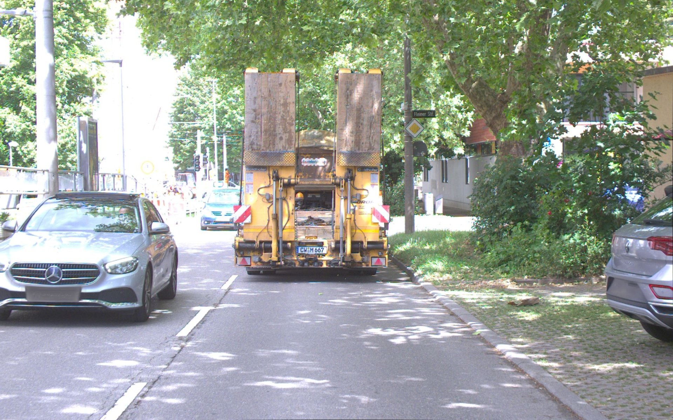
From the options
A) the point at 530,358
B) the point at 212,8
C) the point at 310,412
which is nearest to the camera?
the point at 310,412

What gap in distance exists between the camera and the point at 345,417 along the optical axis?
329 inches

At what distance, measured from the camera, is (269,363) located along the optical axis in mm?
11050

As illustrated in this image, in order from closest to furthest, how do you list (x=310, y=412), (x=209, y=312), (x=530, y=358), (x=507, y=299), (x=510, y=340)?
(x=310, y=412) < (x=530, y=358) < (x=510, y=340) < (x=209, y=312) < (x=507, y=299)

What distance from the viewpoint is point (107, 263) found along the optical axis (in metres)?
13.6

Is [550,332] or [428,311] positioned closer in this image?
[550,332]

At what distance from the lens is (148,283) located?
1391 centimetres

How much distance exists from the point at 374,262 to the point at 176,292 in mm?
3839

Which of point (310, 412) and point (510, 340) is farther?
point (510, 340)

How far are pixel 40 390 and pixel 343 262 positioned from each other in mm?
10418

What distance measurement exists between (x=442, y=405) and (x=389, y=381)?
1098mm

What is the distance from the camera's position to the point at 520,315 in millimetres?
14611

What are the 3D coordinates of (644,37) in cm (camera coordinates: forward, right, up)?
(3229, 835, 451)

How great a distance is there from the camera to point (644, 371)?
1008 centimetres

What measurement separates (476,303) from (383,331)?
3.23 metres

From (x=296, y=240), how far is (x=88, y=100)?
61257 millimetres

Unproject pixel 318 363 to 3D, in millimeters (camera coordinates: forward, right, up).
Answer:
(10945, -140, -1429)

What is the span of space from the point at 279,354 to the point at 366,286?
8.44 m

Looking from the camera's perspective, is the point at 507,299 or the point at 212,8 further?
the point at 212,8

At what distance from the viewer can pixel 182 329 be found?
1358cm

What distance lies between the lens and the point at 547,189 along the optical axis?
22880mm

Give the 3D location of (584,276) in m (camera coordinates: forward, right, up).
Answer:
(18.54, 3.86, -1.09)

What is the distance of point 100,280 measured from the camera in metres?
13.7
